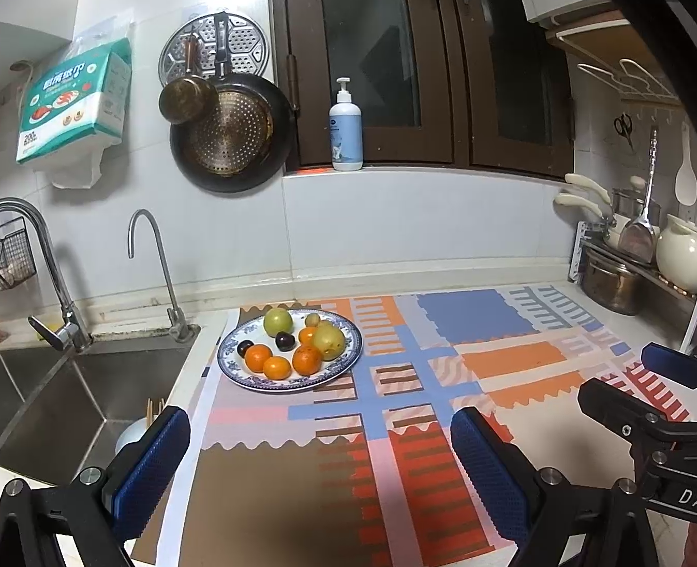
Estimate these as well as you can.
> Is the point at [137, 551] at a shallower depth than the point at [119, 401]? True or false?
true
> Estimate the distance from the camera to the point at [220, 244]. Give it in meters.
The point at [220, 244] has a depth from the camera of 0.582 m.
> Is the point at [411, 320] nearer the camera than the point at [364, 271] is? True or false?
true
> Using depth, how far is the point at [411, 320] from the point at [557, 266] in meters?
The point at [411, 320] and the point at [557, 266] are 0.471 m apart.
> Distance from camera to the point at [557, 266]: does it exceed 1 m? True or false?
false
